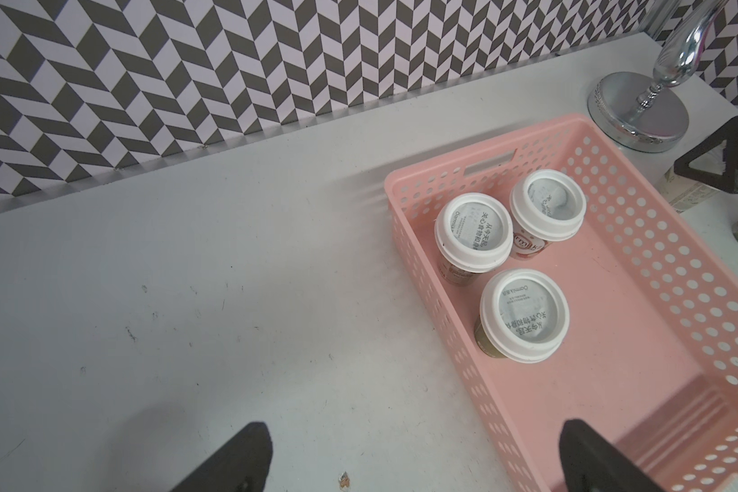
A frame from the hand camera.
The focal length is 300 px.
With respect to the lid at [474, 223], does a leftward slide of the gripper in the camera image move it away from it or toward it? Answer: Away from it.
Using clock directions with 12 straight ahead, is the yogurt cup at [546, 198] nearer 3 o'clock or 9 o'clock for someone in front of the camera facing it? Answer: 9 o'clock.
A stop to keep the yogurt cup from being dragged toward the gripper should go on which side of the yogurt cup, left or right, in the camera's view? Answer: Left.
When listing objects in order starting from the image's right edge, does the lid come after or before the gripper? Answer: Before.
